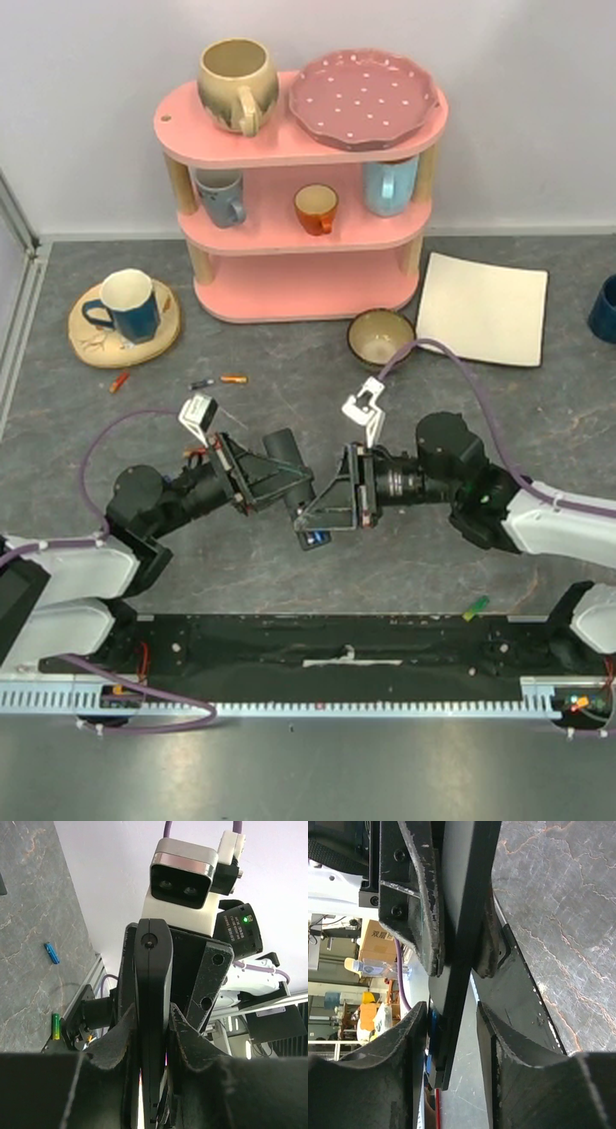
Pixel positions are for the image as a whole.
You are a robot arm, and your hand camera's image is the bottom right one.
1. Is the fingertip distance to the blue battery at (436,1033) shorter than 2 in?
Yes.
